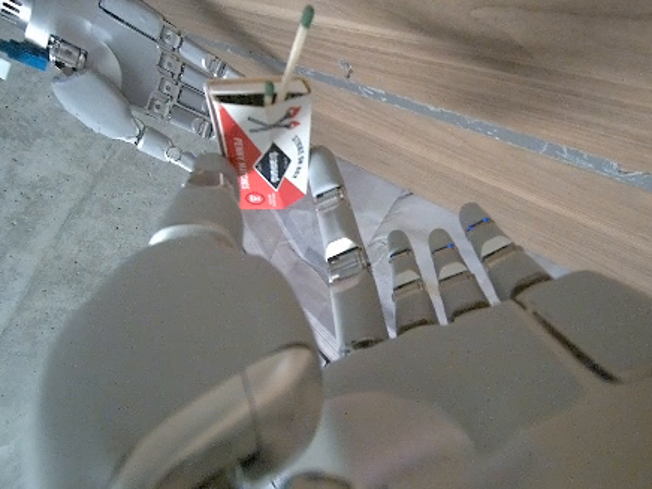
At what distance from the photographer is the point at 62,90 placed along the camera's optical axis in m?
0.301

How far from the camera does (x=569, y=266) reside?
392mm

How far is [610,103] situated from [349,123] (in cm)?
31.8

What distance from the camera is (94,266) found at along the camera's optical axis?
2.854ft

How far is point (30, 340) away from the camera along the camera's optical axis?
848 mm

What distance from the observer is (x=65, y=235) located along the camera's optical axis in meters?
0.802

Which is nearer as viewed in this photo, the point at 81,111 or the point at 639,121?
the point at 639,121

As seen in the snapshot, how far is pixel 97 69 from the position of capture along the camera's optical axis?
1.036ft

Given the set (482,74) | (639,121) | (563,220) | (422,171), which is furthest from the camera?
(422,171)

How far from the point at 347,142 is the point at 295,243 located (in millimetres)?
209

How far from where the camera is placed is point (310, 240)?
627 millimetres

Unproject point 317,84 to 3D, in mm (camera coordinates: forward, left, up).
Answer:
(385, 7, 169)

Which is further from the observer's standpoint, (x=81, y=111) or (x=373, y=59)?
(x=81, y=111)

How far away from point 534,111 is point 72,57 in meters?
0.363

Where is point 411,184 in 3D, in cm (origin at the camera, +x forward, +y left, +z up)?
(51.2, -13.9, 8.7)

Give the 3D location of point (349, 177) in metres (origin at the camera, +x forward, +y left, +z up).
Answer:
(0.629, -0.048, 0.118)

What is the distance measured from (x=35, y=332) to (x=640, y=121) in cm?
109.4

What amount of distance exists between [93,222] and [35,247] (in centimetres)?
10.7

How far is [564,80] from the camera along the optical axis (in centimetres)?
16.1

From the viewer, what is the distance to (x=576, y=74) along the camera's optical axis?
0.502ft

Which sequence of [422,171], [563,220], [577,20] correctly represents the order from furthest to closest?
[422,171]
[563,220]
[577,20]

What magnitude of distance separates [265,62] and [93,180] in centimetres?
55.8

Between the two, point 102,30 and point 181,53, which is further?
point 181,53
